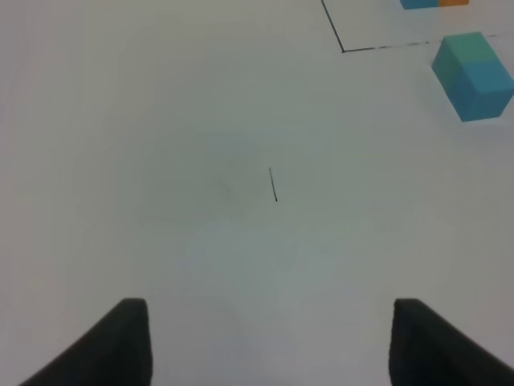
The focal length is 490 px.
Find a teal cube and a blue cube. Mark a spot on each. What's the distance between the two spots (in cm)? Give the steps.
Teal cube: pixel (470, 48), depth ≈ 44.4 cm
Blue cube: pixel (483, 90), depth ≈ 41.7 cm
Offset across the image ≈ 4.3 cm
Depth offset = 44.4 - 41.7 = 2.7 cm
Distance = √(offset across the image² + depth offset²) = √(4.3² + 2.7²) = 5.1 cm
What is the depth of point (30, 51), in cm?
48.4
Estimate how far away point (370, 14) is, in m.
0.525
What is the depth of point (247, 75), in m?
0.473
